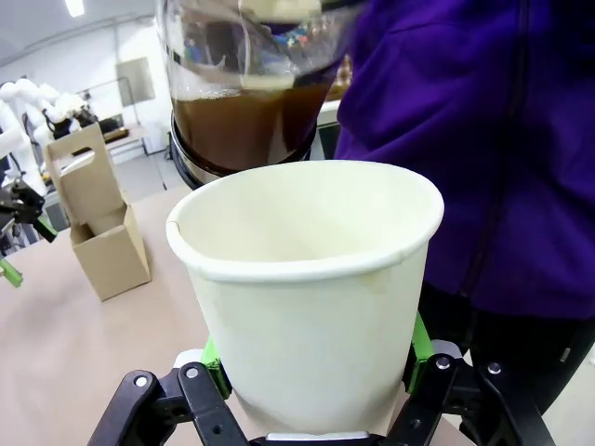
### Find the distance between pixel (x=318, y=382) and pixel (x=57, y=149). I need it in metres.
0.48 m

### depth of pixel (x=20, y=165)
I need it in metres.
1.49 m

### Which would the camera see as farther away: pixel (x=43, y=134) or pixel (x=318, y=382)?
pixel (x=43, y=134)

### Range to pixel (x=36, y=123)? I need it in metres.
1.97 m

